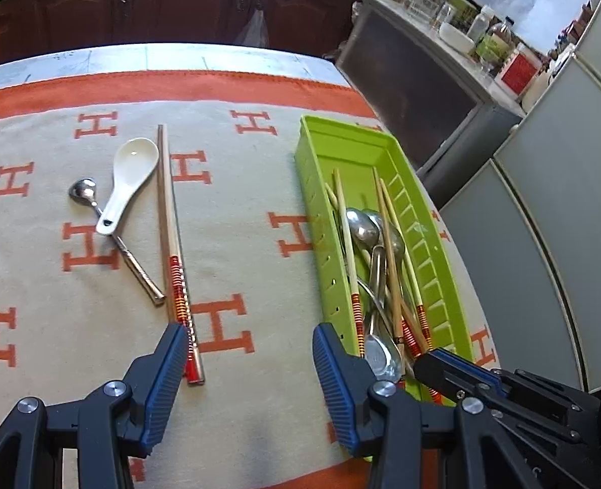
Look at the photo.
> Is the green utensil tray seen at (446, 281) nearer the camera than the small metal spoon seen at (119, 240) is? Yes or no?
No
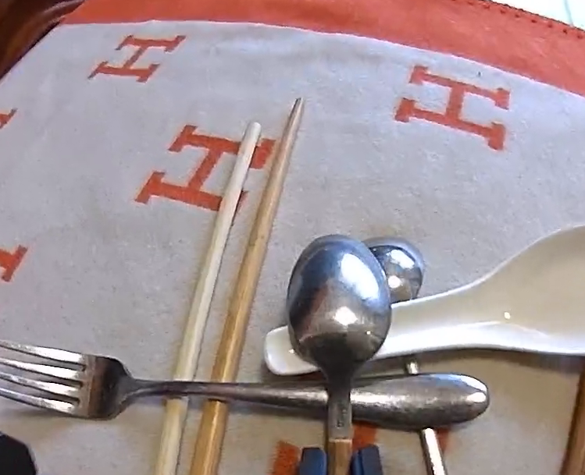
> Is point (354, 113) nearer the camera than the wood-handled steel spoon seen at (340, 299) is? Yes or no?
No
